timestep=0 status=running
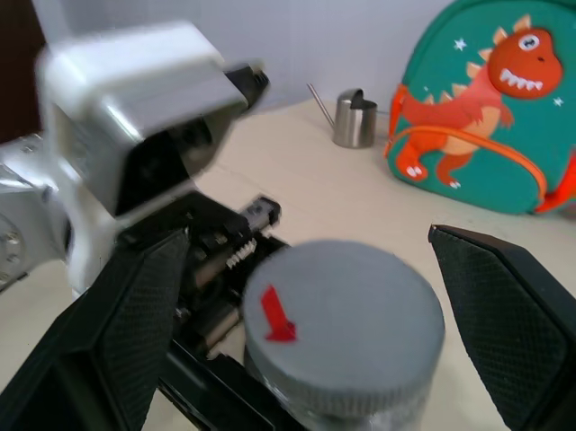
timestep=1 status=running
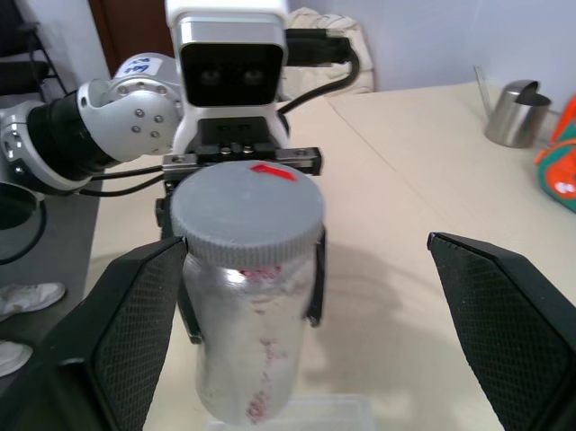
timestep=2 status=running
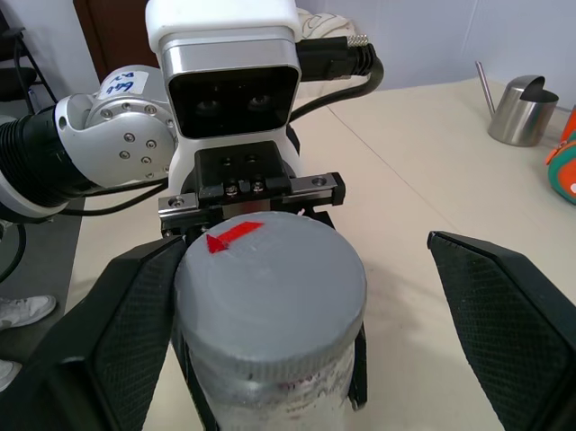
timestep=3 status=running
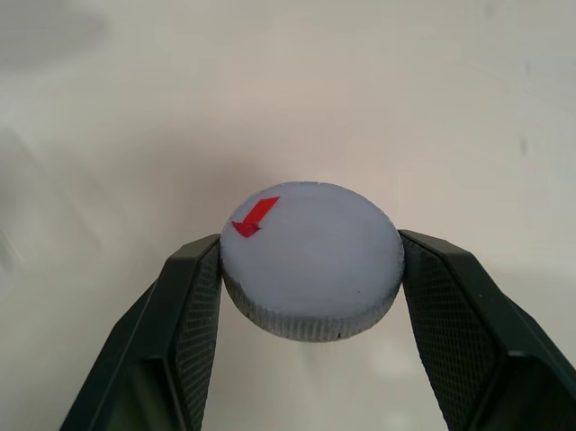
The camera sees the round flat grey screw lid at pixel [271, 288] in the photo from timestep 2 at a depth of 0.09m.
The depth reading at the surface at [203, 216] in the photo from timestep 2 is 0.14m.
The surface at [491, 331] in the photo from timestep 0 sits 0.07m from the camera.
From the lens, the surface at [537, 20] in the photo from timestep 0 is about 0.41m away.
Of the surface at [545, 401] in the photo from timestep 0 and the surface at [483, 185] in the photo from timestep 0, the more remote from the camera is the surface at [483, 185] in the photo from timestep 0.
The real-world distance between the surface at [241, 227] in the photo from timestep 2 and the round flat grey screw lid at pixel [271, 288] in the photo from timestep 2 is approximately 0.02m.
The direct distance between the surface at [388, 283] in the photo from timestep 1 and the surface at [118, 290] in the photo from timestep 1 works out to 0.31m.
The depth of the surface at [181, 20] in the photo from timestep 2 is 0.10m.
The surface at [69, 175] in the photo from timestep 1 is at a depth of 0.26m.
